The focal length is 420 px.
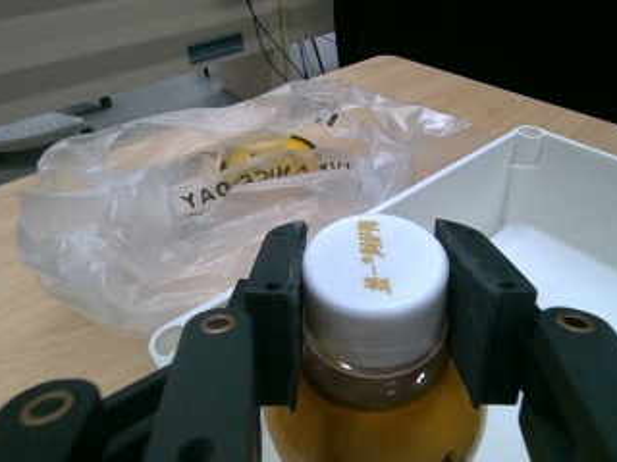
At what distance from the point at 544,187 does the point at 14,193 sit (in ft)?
1.589

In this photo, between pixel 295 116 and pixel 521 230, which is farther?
pixel 295 116

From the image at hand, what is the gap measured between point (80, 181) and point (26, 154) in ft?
5.816

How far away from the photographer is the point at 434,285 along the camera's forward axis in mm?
80

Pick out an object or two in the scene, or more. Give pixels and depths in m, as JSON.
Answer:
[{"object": "white cap", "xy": [376, 270], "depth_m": 0.084}]

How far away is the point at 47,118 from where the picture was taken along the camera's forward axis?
173.3cm

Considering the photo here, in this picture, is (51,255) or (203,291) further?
(51,255)

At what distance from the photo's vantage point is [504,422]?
22.0 centimetres

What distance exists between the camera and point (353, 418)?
3.29 inches

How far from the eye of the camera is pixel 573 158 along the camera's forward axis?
28.3 centimetres

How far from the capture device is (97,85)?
132.1 centimetres

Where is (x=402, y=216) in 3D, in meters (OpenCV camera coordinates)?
(0.057, -0.009, 0.252)

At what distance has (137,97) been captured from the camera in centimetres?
212.3

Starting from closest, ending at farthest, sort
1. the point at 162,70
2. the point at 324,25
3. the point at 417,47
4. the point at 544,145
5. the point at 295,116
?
the point at 544,145 < the point at 295,116 < the point at 162,70 < the point at 417,47 < the point at 324,25

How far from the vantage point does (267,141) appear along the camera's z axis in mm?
364

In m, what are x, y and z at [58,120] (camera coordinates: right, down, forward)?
(-1.011, -0.450, 1.731)

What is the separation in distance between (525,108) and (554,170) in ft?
0.823

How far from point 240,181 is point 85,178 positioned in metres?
0.120
